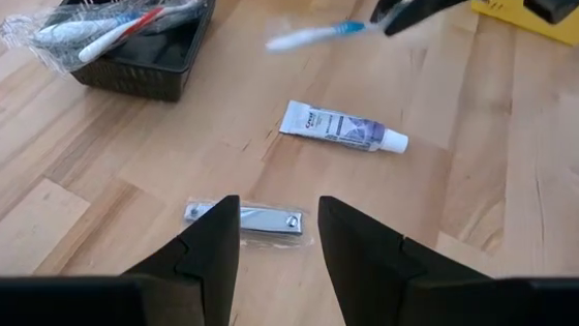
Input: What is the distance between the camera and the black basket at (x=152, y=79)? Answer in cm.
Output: 24.9 cm.
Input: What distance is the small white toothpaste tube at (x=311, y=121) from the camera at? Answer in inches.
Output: 10.9 in.
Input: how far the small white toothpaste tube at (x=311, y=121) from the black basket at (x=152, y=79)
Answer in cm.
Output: 13.0 cm.
